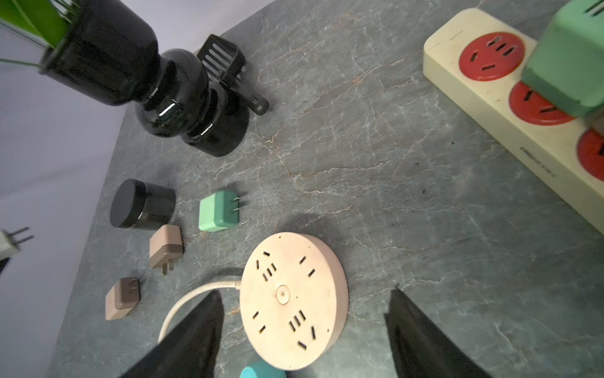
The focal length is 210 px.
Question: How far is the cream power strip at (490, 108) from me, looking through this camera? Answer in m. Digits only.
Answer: 0.151

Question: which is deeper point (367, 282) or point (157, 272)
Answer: point (157, 272)

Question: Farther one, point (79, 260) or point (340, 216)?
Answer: point (79, 260)

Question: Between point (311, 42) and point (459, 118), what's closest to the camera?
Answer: point (459, 118)

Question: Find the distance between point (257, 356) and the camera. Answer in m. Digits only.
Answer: 0.214

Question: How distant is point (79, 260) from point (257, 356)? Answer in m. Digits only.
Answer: 0.534

